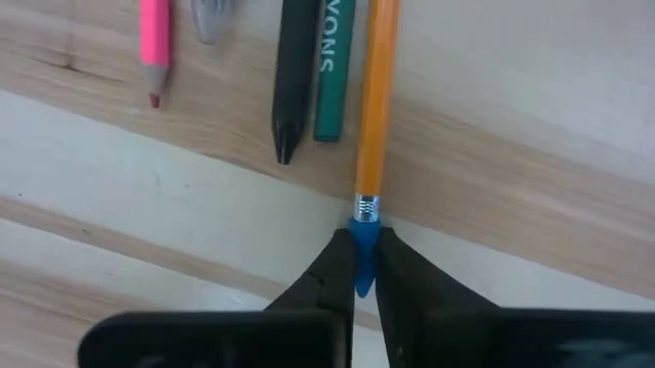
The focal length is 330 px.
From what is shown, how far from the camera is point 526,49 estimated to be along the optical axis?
8.8 centimetres

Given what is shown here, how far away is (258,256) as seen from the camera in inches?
4.25

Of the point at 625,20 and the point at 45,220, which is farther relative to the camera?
the point at 45,220

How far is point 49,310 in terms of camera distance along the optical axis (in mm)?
116

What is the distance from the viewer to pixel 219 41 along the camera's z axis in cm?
8.9

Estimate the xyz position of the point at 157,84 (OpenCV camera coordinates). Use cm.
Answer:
(-4.8, -2.8, 9.2)

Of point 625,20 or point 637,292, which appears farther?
point 637,292

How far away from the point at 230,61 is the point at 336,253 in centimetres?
5.9

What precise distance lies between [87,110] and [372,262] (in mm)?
93

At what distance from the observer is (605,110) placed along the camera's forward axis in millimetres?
92

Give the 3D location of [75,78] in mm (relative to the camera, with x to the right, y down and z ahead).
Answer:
(-71, -30, 92)

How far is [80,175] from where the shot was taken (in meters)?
0.101

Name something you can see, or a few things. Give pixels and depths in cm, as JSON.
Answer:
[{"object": "black marker", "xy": [297, 71], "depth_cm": 8.6}, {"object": "green pen", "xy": [336, 71], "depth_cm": 8.5}, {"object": "pink pencil", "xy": [154, 41], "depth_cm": 8.6}, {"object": "orange pencil", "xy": [374, 102], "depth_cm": 8.8}]

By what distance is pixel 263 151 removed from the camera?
0.321 feet

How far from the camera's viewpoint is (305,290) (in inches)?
2.57

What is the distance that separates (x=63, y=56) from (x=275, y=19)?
60 millimetres
